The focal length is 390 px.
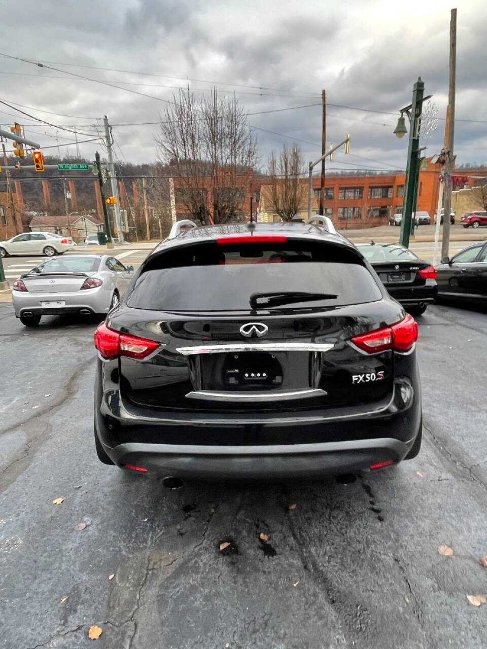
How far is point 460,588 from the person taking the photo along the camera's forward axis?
1.92 meters

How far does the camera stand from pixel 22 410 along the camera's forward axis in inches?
162

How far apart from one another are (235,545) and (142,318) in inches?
54.7

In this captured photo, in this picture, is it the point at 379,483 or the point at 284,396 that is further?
the point at 379,483

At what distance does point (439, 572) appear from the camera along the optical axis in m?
2.02

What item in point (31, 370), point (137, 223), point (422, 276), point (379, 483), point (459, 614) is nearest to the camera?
point (459, 614)

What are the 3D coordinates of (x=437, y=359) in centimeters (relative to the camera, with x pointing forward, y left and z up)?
(534, -264, -47)

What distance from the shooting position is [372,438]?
6.66ft

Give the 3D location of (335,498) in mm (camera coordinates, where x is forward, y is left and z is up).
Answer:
(2605, -610, -1161)

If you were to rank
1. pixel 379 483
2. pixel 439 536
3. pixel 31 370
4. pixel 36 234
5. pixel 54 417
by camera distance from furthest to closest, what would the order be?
pixel 36 234, pixel 31 370, pixel 54 417, pixel 379 483, pixel 439 536

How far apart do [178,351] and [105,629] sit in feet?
4.27

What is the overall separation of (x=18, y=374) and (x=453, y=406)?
527cm

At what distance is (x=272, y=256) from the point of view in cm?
235

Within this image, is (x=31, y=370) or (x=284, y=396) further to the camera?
(x=31, y=370)

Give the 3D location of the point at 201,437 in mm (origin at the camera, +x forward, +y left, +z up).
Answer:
(2000, 214, -580)

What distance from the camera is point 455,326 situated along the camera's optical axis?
279 inches

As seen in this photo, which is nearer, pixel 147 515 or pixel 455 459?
pixel 147 515

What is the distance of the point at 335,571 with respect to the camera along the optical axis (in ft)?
6.72

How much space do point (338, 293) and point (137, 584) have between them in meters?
1.84

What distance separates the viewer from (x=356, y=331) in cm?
199

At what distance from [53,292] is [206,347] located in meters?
6.31

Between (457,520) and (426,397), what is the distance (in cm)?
190

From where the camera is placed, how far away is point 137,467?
2.12 meters
